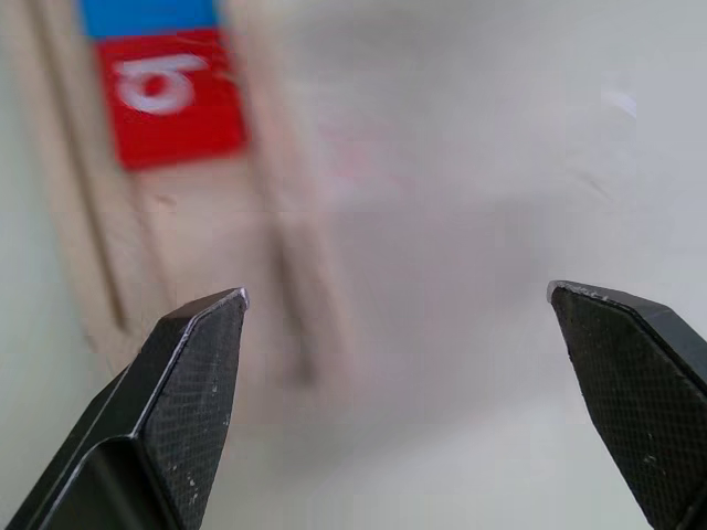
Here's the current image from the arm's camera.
- I want to know how far the spot at pixel (149, 265) is from the spot at pixel (613, 336). I need it in inches. Format: JSON
- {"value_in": 3.9}
- Say which is nearer to the lens: the spot at pixel (39, 133) or the spot at pixel (613, 336). Format: JSON
- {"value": "spot at pixel (613, 336)"}
- What's the 3D distance the spot at pixel (74, 69) to the spot at pixel (333, 128) in inches? Format: JSON
- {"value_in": 2.5}
- Depth reading at the spot at pixel (379, 321) in inches? Format: JSON
- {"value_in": 4.6}
